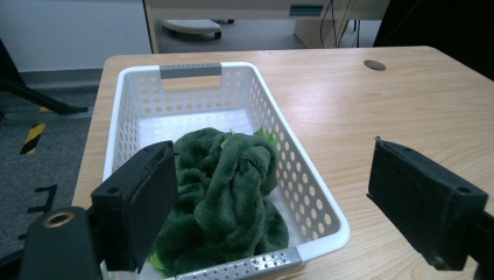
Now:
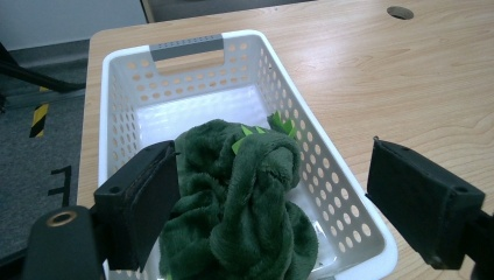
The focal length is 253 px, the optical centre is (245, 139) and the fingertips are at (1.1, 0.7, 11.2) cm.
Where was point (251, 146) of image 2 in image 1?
[235, 140]
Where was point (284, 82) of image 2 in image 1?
[269, 102]
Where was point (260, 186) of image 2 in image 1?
[240, 171]
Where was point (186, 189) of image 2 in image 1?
[178, 182]
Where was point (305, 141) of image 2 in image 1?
[283, 151]
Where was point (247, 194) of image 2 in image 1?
[229, 176]
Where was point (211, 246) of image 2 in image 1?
[195, 215]
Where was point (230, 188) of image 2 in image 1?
[215, 170]
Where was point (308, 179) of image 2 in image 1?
[284, 185]
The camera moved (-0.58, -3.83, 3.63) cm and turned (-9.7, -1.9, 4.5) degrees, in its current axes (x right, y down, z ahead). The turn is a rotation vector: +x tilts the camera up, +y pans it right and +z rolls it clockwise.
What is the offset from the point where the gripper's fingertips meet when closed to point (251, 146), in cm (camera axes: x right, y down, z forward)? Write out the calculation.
Match in image 1: (235, 140)
Lens distortion: small
Without the rotation = (235, 140) rotated by (9.7, 1.9, -4.5) degrees = (242, 97)
Shift in y = 97 - 146 = -49 px
Pixels from centre = 97 - 139 = -42 px
Depth = (focal length * move down - pixels from centre * move ahead) / shift = (253 * (-3.83) - (-42) * 3.63) / (-49) = (-968.99 - (-152.46)) / (-49) = -816.53 / (-49) = 16.7 cm
Right of the camera = (x - centre x) * depth / focal length = (251 - 245) * 16.7 / 253 = 0.4 cm
Down from the camera = (y - centre y) * depth / focal length = (146 - 139) * 16.7 / 253 = 0.5 cm
Offset = (right, down, depth) - fingertips = (0.4, 0.5, 16.7) - (1.1, 0.7, 11.2) = (-0.7, -0.2, 5.5) cm
Between the fingers? no
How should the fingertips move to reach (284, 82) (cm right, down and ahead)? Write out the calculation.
Match in image 1: (269, 102)
Lens distortion: small
Without the rotation = (269, 102) rotated by (9.7, 1.9, -4.5) degrees = (274, 54)
Shift in y = 54 - 82 = -28 px
Pixels from centre = 54 - 139 = -85 px
Depth = (focal length * move down - pixels from centre * move ahead) / shift = (253 * (-3.83) - (-85) * 3.63) / (-28) = (-968.99 - (-308.55)) / (-28) = -660.44 / (-28) = 23.6 cm
Right of the camera = (x - centre x) * depth / focal length = (284 - 245) * 23.6 / 253 = 3.6 cm
Down from the camera = (y - centre y) * depth / focal length = (82 - 139) * 23.6 / 253 = -5.3 cm
Offset = (right, down, depth) - fingertips = (3.6, -5.3, 23.6) - (1.1, 0.7, 11.2) = (2.5, -6.0, 12.4) cm
Between the fingers? no
